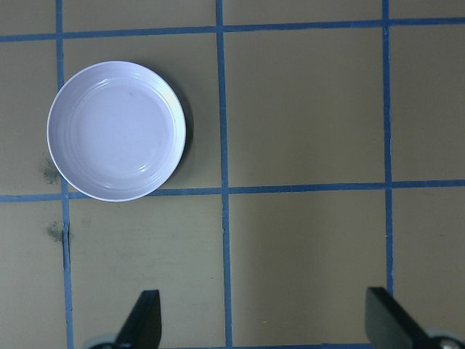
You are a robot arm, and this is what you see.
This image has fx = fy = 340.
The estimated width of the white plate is twenty centimetres.
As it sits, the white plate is two centimetres tall.
